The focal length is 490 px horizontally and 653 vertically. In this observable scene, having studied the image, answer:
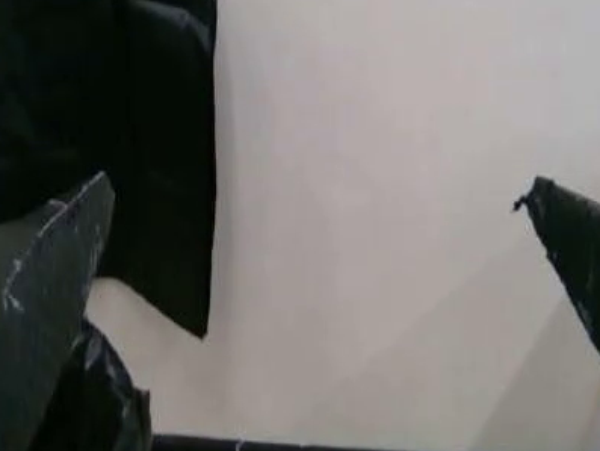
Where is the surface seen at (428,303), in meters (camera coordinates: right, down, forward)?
(0.139, 0.063, 0.553)

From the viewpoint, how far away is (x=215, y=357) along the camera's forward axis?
562mm

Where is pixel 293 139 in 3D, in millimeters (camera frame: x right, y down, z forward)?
(-7, -63, 479)

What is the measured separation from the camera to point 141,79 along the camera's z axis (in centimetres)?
40.7

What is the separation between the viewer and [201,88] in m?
0.391

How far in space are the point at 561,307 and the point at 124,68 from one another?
0.498 m

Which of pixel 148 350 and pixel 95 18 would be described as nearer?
pixel 95 18

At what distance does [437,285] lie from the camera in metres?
0.545

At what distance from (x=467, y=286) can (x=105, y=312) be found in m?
0.399

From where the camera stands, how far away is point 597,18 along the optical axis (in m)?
0.459

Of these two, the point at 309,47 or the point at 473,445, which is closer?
the point at 309,47

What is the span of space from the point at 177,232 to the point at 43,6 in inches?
7.29

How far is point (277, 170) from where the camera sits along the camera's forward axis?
0.488 metres

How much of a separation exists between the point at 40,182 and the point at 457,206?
0.416 meters

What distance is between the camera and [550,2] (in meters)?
0.451

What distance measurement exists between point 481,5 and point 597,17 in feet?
0.361

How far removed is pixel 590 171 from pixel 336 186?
257 mm

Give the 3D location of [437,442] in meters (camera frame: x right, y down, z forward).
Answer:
(0.166, 0.197, 0.623)

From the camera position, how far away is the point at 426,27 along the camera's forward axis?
45.1 centimetres

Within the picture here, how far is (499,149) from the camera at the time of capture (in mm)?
496
